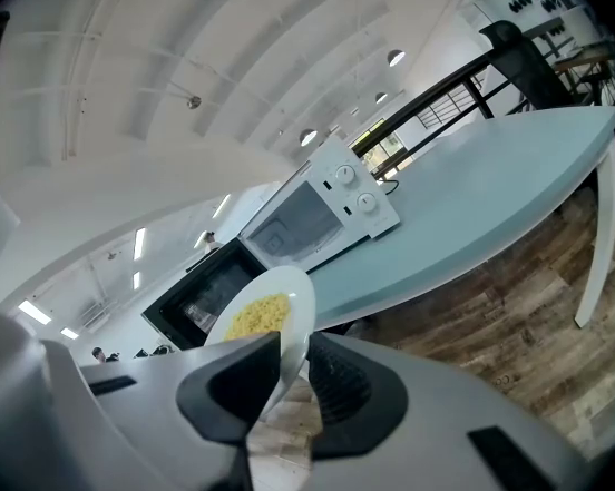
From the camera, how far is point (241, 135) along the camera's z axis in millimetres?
3702

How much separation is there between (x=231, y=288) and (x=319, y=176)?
389 millimetres

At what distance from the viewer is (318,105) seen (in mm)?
4143

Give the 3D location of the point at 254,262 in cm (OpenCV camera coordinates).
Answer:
(-17.5, 5.6, 53.9)

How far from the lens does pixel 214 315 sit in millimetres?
373

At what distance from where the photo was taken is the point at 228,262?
1.557ft

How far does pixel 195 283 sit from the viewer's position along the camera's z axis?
366 millimetres

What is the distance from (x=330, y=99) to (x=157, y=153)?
4.707m

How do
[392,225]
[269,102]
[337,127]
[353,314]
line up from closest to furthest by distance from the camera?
[353,314] → [392,225] → [269,102] → [337,127]

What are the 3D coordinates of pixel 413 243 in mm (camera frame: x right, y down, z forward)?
(205, -5, 298)

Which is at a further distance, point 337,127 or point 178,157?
point 337,127

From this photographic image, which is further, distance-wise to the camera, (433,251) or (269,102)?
(269,102)

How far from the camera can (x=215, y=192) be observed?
276.4cm

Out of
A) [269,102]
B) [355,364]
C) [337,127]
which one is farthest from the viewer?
[337,127]

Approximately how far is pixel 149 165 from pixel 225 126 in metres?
2.060

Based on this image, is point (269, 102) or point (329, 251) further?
point (269, 102)

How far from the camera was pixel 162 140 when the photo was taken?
2113 mm

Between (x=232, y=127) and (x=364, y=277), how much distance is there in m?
4.531

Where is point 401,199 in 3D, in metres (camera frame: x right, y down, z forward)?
(0.304, -0.147, 0.502)

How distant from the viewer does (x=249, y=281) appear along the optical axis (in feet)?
1.656

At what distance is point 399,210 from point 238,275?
513mm

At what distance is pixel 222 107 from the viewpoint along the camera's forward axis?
262.0cm

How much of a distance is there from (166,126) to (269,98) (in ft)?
8.137
